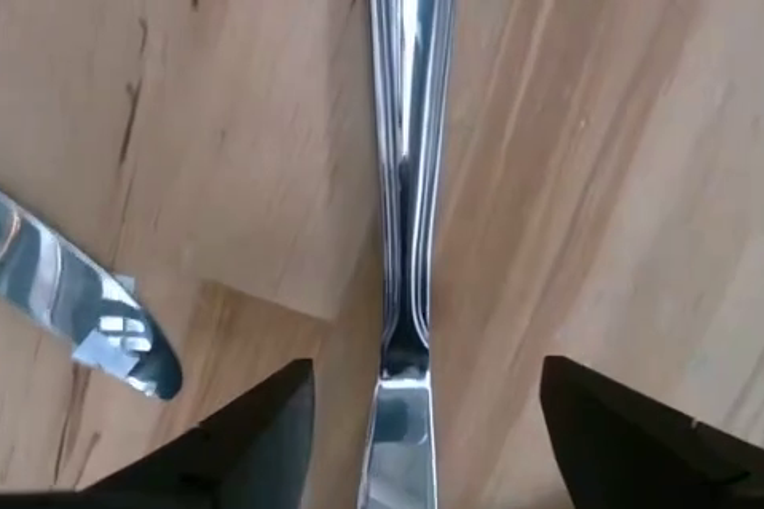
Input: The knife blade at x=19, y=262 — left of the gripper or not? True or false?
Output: true
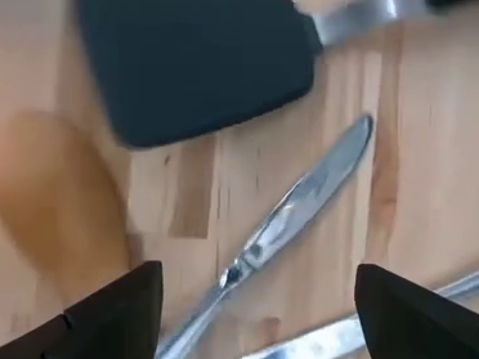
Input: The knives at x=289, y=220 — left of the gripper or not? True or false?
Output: false
